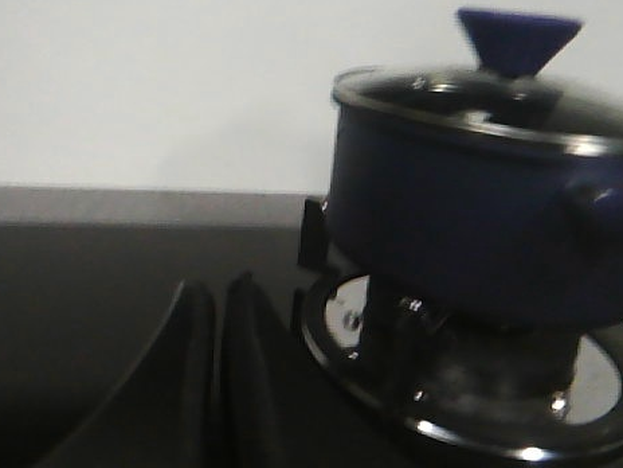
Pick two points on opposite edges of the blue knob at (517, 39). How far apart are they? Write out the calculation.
True size ~ 3.2 cm
Opposite edges: (513, 79), (520, 13)
Size in the image = sqrt((520 - 513)**2 + (79 - 13)**2) = 66 px
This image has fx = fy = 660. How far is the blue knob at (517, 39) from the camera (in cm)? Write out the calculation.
Distance from the camera = focal length * true size / size in the image = 660 * 3.2 / 66 = 32.0 cm
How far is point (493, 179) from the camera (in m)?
0.27
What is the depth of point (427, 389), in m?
0.32
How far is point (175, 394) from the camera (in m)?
0.08
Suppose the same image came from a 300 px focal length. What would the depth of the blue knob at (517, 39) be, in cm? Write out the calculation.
Distance from the camera = focal length * true size / size in the image = 300 * 3.2 / 66 = 14.5 cm
